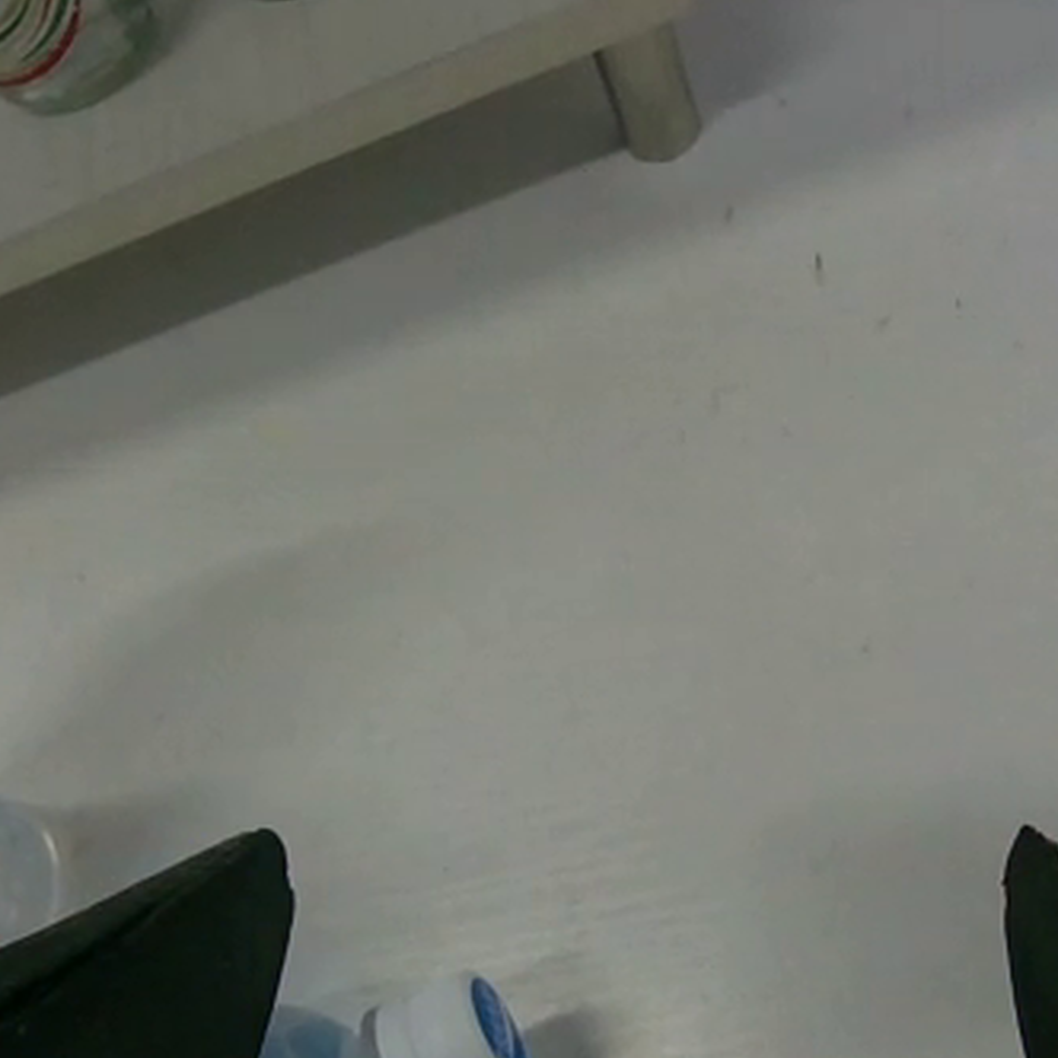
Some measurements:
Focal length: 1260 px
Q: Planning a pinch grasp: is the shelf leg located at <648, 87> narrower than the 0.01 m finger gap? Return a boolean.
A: False
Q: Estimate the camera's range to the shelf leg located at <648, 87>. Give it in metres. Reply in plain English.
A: The estimated depth of the shelf leg located at <648, 87> from the camera is 0.363 m.
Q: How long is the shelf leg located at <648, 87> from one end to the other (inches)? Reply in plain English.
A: Measured end to end, the shelf leg located at <648, 87> is approximately 1.5 in.
